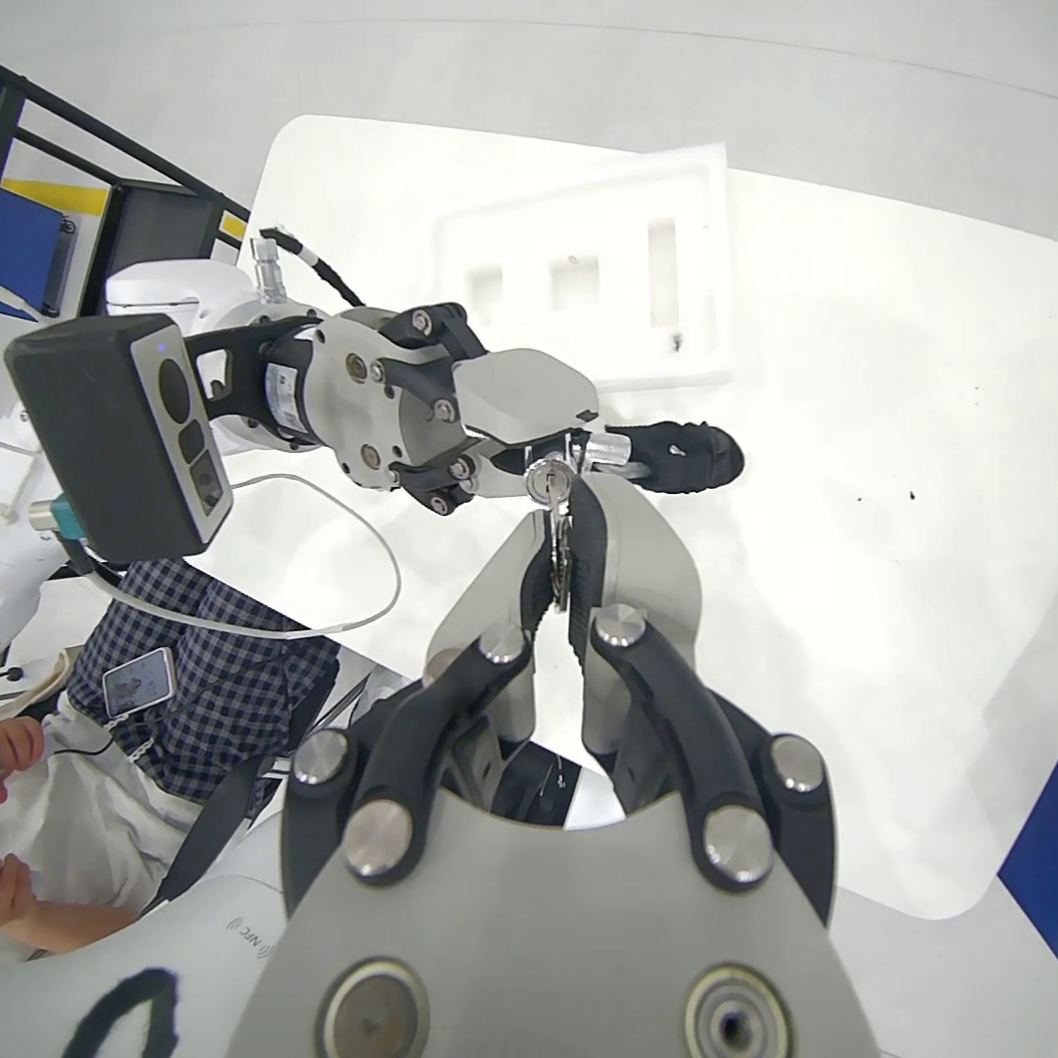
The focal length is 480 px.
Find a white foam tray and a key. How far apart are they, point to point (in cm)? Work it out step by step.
White foam tray: at (696, 301), depth ≈ 43.0 cm
Key: at (558, 562), depth ≈ 12.0 cm
Difference across the image ≈ 23.1 cm
Depth difference = 43.0 - 12.0 = 31.0 cm
Distance = sqrt(difference across the image^2 + depth difference^2) = sqrt(23.1^2 + 31.0^2) = 38.7 cm
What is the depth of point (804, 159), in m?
0.998
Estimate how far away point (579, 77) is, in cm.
112.3
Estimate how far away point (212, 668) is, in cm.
65.6
